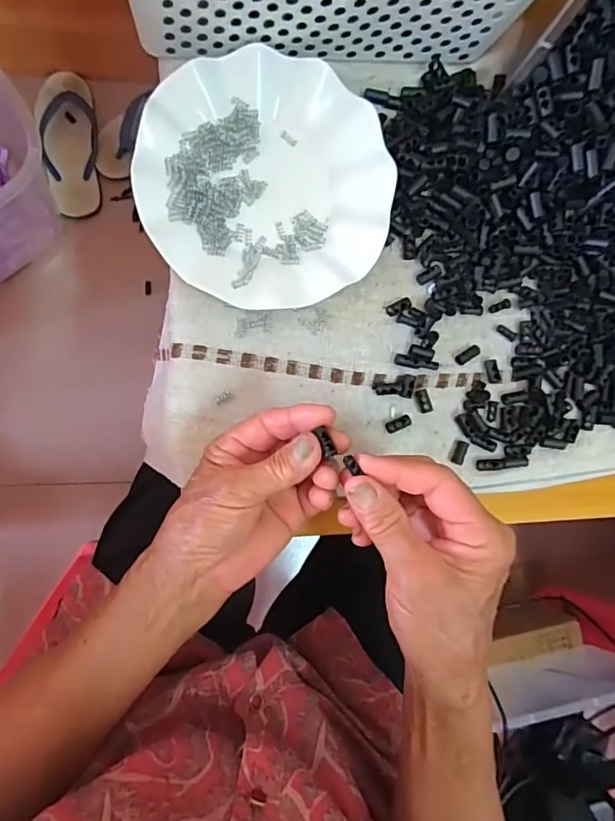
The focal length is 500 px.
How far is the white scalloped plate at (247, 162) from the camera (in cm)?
37.0
